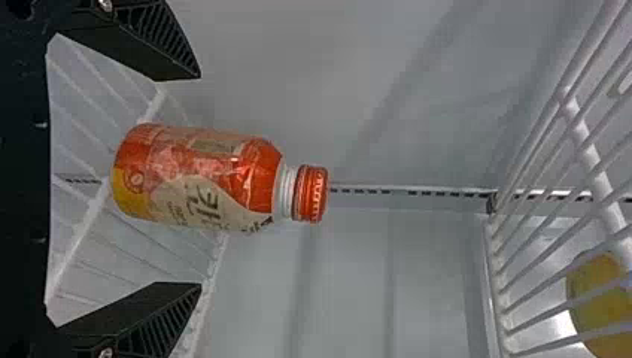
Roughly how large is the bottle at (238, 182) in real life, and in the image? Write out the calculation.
Physical span ≈ 12.7 cm
Opposite edges: (114, 168), (326, 192)
Span in pixels = √((326 − 114)² + (192 − 168)²) = 213 px
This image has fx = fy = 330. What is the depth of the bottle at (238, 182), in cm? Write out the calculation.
Distance from the camera = focal length × physical span ÷ span in pixels = 330 × 12.7 ÷ 213 = 19.7 cm
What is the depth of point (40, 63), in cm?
7.4
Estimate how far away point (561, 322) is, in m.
0.29
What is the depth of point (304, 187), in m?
0.20
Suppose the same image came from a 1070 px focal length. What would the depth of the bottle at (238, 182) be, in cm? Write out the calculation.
Distance from the camera = focal length × physical span ÷ span in pixels = 1070 × 12.7 ÷ 213 = 63.8 cm
